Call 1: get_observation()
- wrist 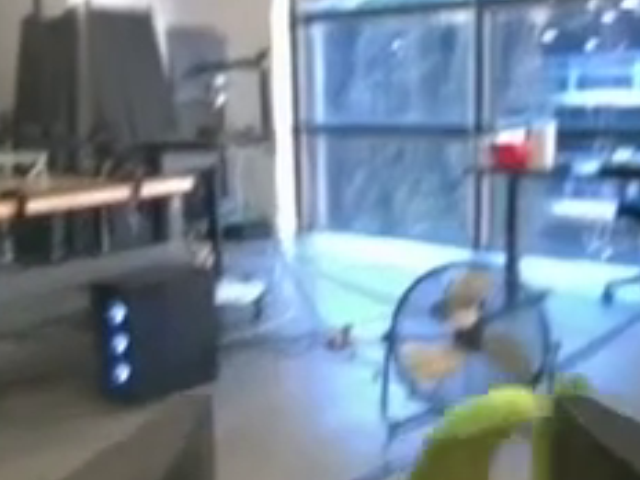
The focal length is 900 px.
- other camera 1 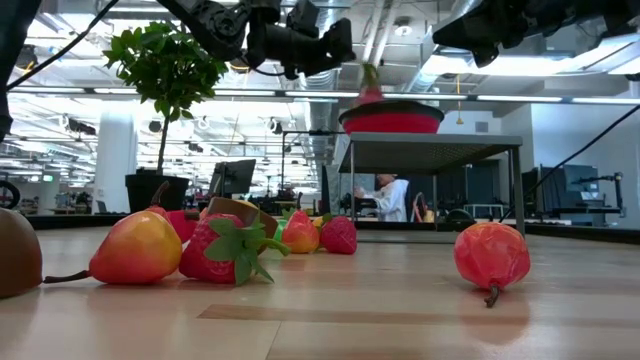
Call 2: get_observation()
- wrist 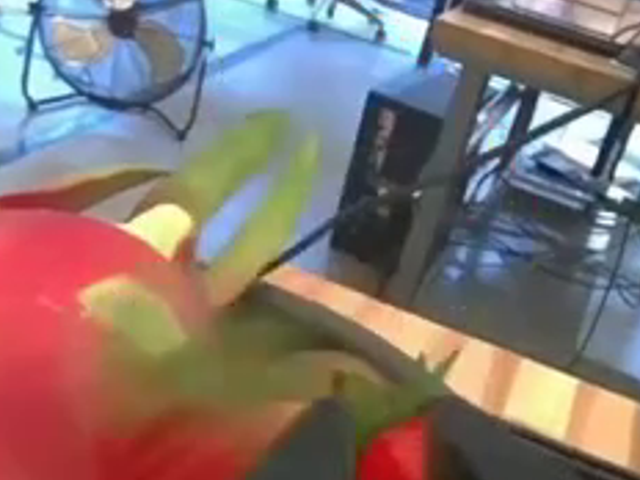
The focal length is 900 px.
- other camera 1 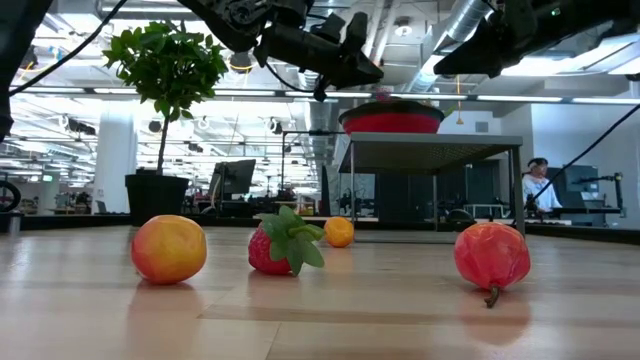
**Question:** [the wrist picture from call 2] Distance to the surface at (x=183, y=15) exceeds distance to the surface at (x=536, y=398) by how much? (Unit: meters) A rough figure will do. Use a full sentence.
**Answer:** Relative to the camera, the surface at (x=183, y=15) is deeper than the surface at (x=536, y=398) by 2.5 m.

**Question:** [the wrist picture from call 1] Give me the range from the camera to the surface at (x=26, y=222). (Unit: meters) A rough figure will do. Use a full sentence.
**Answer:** The distance between the lens and the surface at (x=26, y=222) is 3.4 m.

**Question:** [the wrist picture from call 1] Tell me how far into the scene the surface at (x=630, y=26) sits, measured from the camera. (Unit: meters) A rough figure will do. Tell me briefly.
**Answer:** The camera depth at the surface at (x=630, y=26) is 4.3 m.

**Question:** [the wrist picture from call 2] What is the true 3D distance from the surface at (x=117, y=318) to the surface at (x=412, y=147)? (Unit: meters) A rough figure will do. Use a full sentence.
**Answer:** A straight line from the surface at (x=117, y=318) to the surface at (x=412, y=147) would be 2.2 m long.

